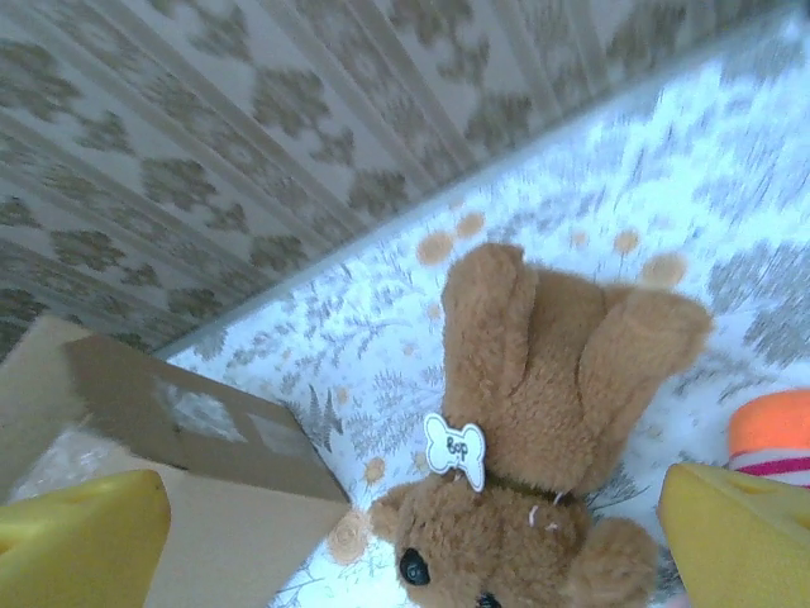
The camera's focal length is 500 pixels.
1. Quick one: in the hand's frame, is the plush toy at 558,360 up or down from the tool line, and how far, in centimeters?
down: 7.2 cm
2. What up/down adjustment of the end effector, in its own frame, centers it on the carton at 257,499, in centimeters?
down: 19.8 cm
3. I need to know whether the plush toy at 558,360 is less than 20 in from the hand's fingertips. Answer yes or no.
yes
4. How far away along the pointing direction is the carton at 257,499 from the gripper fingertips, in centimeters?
18.5 cm
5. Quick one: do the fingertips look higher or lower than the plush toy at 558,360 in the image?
lower
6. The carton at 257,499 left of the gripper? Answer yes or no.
yes
